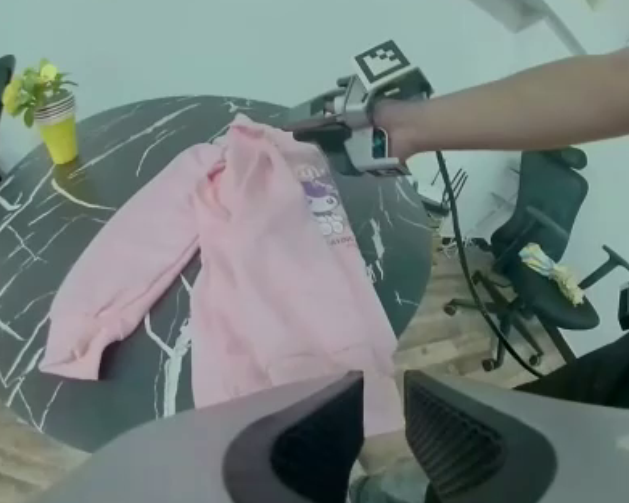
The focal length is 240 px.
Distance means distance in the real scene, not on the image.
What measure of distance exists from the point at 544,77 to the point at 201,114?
64.5cm

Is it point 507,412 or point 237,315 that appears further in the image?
point 237,315

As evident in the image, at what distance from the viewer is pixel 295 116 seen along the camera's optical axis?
31.3 centimetres

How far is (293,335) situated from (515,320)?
1.420m

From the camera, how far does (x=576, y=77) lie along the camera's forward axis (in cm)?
11.3

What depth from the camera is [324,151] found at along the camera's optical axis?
1.090 ft

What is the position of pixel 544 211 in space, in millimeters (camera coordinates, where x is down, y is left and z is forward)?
(-222, -1175, 896)

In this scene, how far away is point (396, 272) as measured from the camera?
0.297 metres

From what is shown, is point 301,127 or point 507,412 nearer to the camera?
point 507,412

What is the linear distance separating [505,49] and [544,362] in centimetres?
174.7

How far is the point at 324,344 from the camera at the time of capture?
0.189 meters

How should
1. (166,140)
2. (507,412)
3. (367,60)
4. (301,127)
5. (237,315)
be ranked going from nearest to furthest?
(507,412) < (237,315) < (367,60) < (301,127) < (166,140)

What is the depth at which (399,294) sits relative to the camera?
27.2 cm

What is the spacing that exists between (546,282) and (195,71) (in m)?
1.684

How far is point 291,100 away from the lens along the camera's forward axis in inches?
35.96

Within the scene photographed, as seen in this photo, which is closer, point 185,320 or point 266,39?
point 185,320

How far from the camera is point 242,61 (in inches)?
30.88

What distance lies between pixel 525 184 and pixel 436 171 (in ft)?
1.614

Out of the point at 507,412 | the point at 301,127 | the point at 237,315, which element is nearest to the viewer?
the point at 507,412

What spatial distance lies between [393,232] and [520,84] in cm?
25.5

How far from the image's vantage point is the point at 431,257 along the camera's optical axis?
1.086ft

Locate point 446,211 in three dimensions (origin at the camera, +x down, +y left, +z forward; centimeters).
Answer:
(-21.0, -65.5, 109.2)

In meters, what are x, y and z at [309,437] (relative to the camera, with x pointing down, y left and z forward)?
(0.063, 0.005, 0.072)
